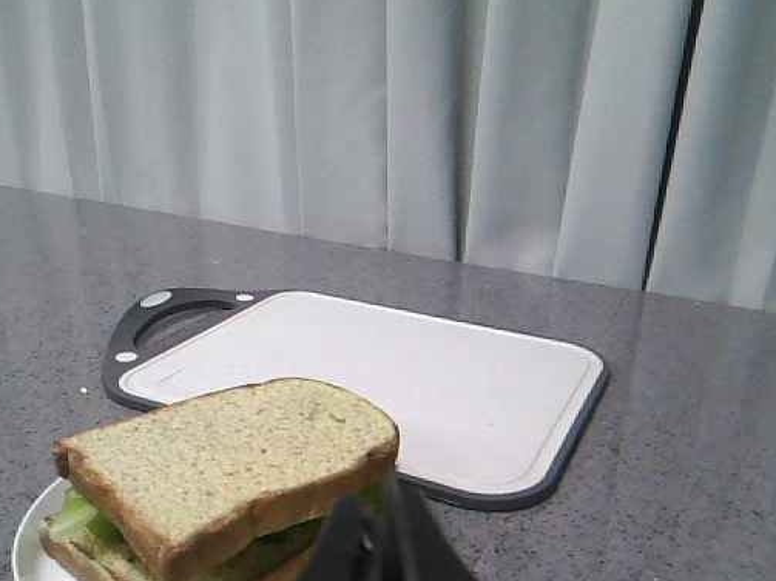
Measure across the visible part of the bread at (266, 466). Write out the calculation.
Actual size ~ 13.6 cm
Opposite edges: (107, 515), (395, 428)
Size in the image = sqrt((395 - 107)**2 + (515 - 428)**2) = 301 px
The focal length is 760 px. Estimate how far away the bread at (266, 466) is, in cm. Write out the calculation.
Depth = focal length * actual size / size in the image = 760 * 13.6 / 301 = 34.3 cm
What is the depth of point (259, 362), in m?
0.569
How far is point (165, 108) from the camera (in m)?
0.940
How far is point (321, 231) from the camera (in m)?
0.900
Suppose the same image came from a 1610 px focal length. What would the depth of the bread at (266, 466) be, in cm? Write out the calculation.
Depth = focal length * actual size / size in the image = 1610 * 13.6 / 301 = 72.7 cm
